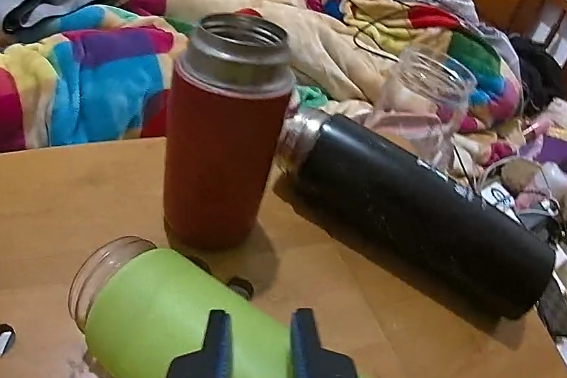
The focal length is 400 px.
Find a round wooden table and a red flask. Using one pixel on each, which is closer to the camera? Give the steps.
Round wooden table: at (37, 205), depth ≈ 23.6 cm
Red flask: at (221, 147), depth ≈ 18.6 cm
Depths: 18.6 < 23.6
Closer: red flask
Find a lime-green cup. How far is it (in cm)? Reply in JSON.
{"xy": [173, 322], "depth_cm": 13.5}
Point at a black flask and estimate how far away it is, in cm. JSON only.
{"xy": [413, 212], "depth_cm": 24.3}
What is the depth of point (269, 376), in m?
0.122
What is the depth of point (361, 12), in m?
0.780
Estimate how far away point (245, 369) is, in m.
0.123
